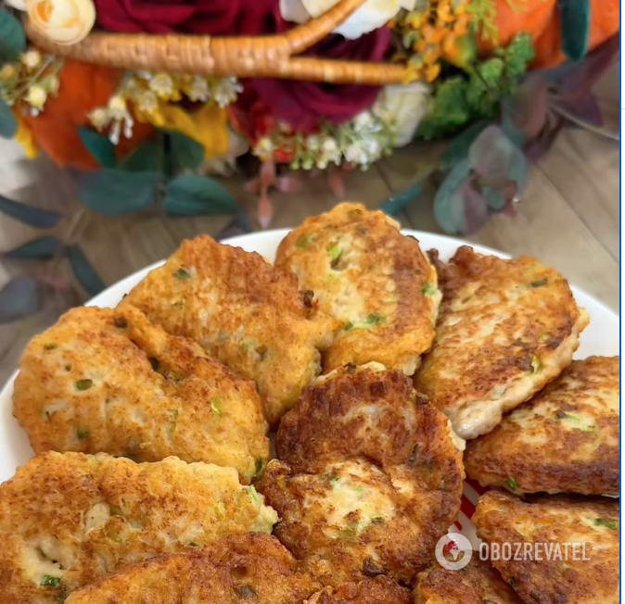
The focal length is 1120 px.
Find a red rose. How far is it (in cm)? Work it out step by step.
Pixel: (322, 94)
Endpoints: (275, 116), (390, 44)
Apparent size = √((390 − 275)² + (116 − 44)²) = 136 px
Physical size ≈ 6.7 cm
Distance from the camera = focal length × physical size / apparent size = 1120 × 6.7 / 136 = 55.2 cm
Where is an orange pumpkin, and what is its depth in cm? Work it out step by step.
Pixel: (74, 115)
Endpoints: (55, 161), (102, 67)
Apparent size = √((102 − 55)² + (161 − 67)²) = 105 px
Physical size ≈ 5.1 cm
Distance from the camera = focal length × physical size / apparent size = 1120 × 5.1 / 105 = 54.4 cm
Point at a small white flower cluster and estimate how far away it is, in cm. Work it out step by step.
Pixel: (154, 95)
Endpoints: (87, 116), (235, 79)
Apparent size = √((235 − 87)² + (116 − 79)²) = 153 px
Physical size ≈ 7.4 cm
Distance from the camera = focal length × physical size / apparent size = 1120 × 7.4 / 153 = 54.2 cm
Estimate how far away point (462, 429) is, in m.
0.445
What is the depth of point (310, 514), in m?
0.419
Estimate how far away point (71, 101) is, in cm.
53.7
